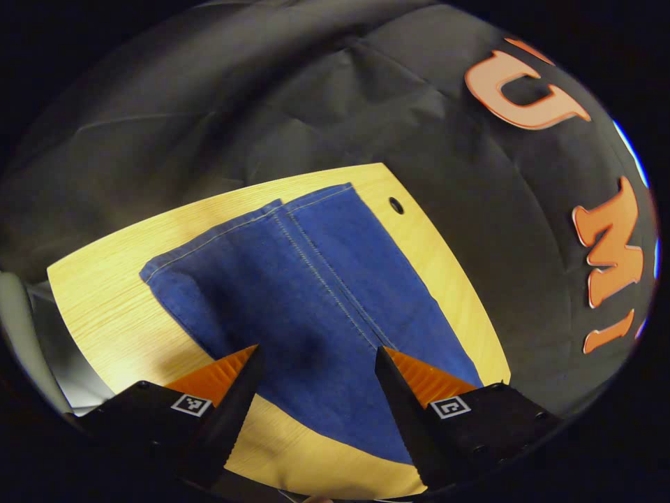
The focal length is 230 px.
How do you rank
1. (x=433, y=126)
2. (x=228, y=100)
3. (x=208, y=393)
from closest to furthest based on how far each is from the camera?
(x=208, y=393) → (x=228, y=100) → (x=433, y=126)

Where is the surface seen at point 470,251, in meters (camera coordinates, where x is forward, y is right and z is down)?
(0.648, 0.450, -0.005)

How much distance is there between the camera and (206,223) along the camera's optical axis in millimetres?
217

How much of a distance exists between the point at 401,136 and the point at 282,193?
498mm

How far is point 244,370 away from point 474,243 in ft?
2.41

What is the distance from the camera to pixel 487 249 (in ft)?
1.97

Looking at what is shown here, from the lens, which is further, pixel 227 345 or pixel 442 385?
pixel 227 345

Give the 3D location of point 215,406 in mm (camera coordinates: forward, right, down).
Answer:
(60, -48, 72)

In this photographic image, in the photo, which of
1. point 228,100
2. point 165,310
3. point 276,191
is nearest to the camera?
point 165,310

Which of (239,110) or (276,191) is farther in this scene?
(239,110)

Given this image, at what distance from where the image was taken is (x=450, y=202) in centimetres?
61.4

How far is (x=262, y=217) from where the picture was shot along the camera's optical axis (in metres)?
0.26

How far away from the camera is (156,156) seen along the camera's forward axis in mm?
418

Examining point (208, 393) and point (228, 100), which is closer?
point (208, 393)

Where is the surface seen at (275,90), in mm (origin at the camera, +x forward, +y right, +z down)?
(486, -167, -550)

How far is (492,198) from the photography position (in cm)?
51.0

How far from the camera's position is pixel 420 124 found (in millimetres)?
532

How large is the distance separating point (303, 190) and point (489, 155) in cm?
52.5

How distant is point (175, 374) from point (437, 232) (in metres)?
0.73

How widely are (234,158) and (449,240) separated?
2.608 ft

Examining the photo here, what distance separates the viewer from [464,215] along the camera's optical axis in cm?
60.2

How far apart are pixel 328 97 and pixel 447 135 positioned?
0.38 metres

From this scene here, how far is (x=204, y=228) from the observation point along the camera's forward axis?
0.699ft
